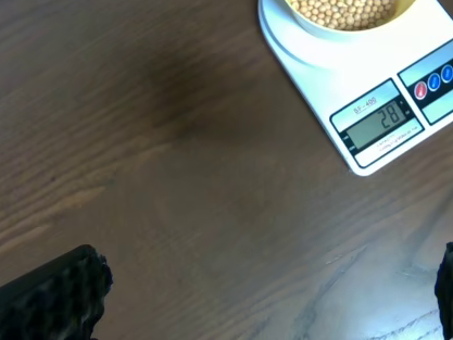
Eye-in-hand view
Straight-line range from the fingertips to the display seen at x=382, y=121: 24 centimetres.
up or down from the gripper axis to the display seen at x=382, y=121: Down.
